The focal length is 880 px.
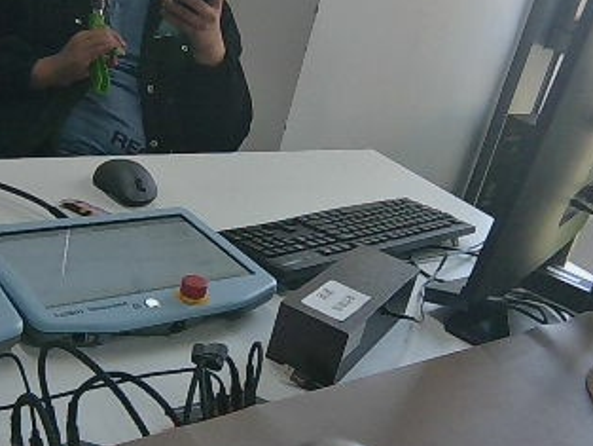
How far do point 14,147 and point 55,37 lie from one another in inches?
8.65

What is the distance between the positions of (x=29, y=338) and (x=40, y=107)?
0.854 m

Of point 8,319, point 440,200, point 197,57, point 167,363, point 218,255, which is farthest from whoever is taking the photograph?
point 197,57

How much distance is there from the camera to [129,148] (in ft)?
5.397

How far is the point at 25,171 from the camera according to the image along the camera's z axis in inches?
47.38

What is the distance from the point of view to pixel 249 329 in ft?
3.124

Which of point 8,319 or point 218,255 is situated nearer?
point 8,319

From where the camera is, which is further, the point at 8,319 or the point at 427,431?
the point at 8,319

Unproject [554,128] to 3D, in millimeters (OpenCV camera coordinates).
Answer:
(236, -87, 817)

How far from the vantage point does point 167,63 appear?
166.6 cm

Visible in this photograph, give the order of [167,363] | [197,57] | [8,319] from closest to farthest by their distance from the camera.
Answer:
[8,319]
[167,363]
[197,57]

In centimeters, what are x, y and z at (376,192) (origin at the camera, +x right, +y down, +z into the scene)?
(13.2, -5.0, 147.3)

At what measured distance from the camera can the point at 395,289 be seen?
3.300 ft

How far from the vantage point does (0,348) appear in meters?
0.787

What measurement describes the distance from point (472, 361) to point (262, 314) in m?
0.264

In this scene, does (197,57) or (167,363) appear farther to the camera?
(197,57)

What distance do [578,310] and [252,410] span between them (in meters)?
0.732

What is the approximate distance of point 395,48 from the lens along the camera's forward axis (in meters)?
2.513

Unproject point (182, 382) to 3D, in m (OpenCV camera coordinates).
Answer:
(-0.107, 0.150, 0.827)

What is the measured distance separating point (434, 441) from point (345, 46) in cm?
180.6

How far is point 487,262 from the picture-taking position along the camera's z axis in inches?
33.87

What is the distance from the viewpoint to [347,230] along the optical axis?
1237mm

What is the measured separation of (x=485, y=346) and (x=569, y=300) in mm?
451
